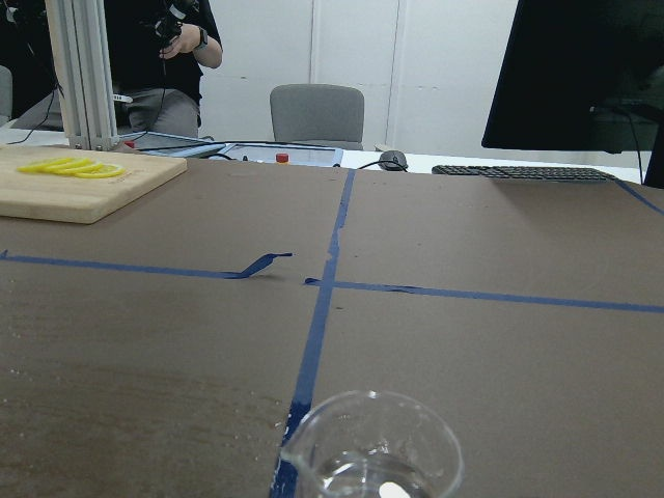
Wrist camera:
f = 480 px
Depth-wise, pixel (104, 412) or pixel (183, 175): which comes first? pixel (104, 412)
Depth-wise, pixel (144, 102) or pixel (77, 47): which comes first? pixel (77, 47)
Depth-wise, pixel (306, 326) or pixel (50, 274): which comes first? pixel (306, 326)
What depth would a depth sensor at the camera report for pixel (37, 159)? 632 millimeters
